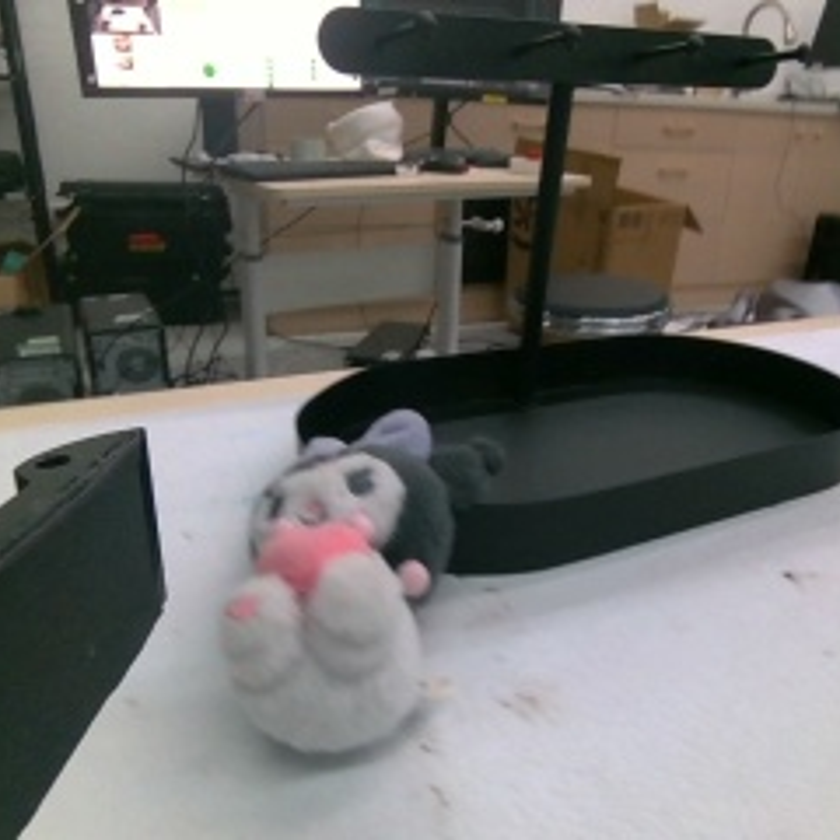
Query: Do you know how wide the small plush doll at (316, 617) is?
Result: I'd say 4.4 cm.
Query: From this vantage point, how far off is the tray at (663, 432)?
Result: It's about 40.2 cm away.
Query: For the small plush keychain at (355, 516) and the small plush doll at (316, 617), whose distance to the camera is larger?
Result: The small plush keychain is deeper.
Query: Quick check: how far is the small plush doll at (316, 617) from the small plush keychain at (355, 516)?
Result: About 4.1 cm apart.
